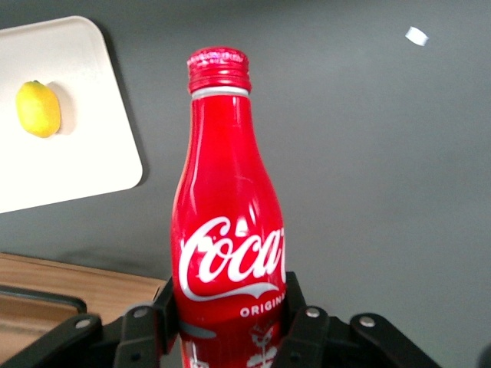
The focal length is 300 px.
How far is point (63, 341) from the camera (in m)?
0.091
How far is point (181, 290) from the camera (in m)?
0.116
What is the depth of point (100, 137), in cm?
48.0
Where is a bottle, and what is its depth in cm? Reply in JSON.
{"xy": [227, 230], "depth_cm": 10.9}
